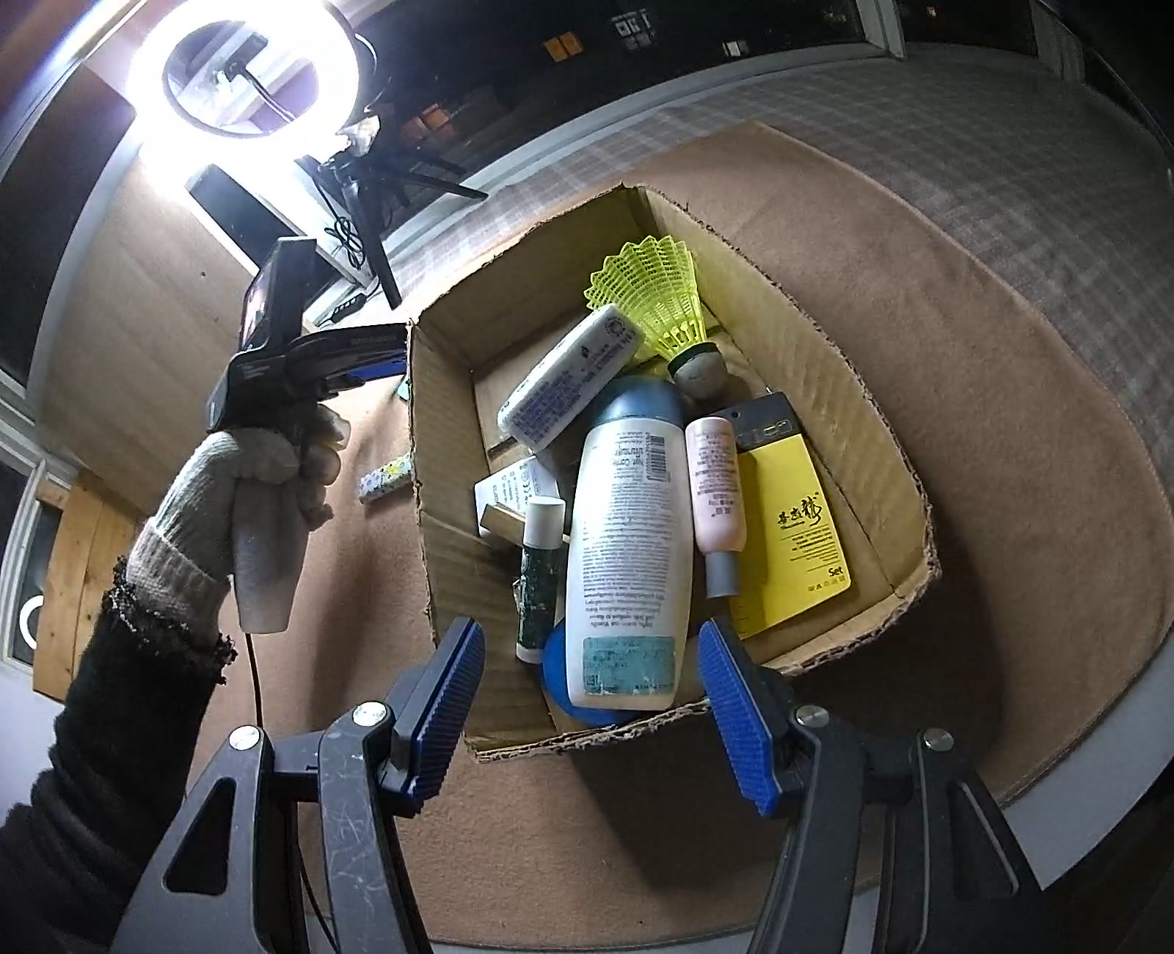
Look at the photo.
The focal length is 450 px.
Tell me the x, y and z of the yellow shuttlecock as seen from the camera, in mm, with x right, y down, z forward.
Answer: [29, -108, 192]
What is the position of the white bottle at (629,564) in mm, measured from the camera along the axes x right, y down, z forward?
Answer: [14, 19, 154]
